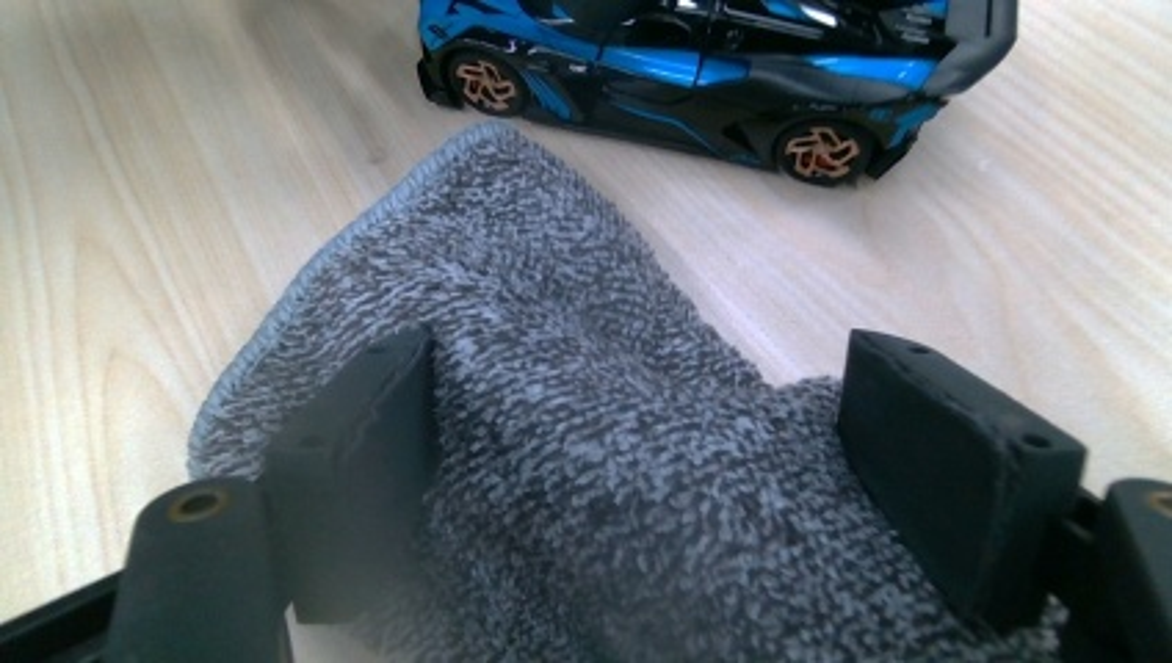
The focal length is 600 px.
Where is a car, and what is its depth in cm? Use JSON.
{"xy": [794, 87], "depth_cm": 13.6}
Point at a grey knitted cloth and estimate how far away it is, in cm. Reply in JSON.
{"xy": [656, 531], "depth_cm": 7.9}
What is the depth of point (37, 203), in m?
0.171
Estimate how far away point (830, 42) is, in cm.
13.9
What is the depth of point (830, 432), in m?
0.094
